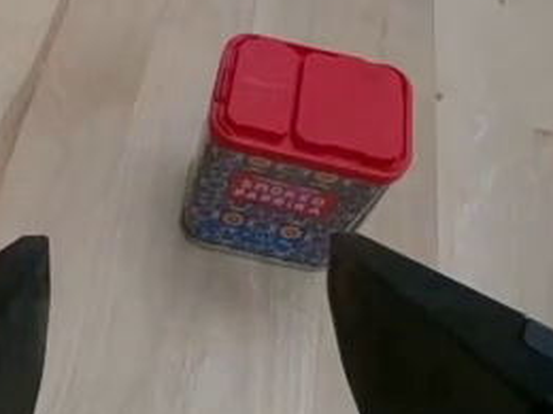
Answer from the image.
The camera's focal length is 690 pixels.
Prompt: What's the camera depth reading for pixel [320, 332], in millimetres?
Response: 283 millimetres

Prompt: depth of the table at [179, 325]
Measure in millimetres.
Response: 269 millimetres

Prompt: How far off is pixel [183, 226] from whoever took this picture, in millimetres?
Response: 286 millimetres

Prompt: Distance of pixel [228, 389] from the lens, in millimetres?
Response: 263 millimetres

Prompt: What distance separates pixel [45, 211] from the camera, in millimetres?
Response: 275 millimetres

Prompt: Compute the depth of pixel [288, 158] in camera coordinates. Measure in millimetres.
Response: 226 millimetres

